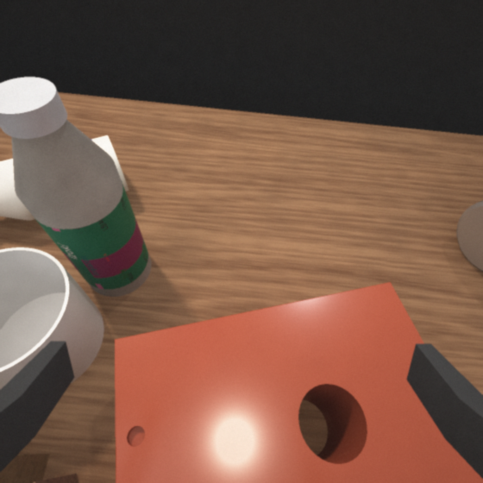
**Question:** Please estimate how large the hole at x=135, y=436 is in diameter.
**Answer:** 0.9 cm

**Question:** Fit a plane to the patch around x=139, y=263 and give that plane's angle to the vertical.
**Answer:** 0°

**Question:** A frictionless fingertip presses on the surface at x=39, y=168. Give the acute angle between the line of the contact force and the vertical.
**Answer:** 65°

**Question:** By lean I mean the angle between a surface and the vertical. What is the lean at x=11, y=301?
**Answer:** 1°

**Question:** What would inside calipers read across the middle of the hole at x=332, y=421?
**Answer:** 3.6 cm

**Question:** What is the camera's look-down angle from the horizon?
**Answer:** 56°

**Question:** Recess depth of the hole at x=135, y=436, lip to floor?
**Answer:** 0.4 cm

